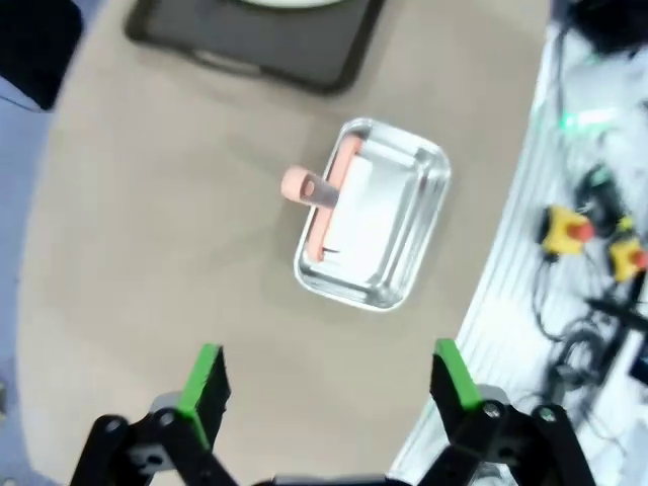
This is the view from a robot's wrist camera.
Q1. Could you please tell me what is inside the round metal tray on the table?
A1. The metal tray is actually rectangular, and it holds a tool with a pink handle.

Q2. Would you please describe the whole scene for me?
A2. A tan table with a curved edge fills most of the view, with a shiny metal tray near the middle and a dark flat object at the top. Black gripper fingers with green pads reach in from the bottom. On the right, a pale ridged surface holds cables and yellow boxes with red buttons.

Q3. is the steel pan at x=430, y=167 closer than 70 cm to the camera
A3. Yes

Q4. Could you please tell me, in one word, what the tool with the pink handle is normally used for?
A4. Cleaning

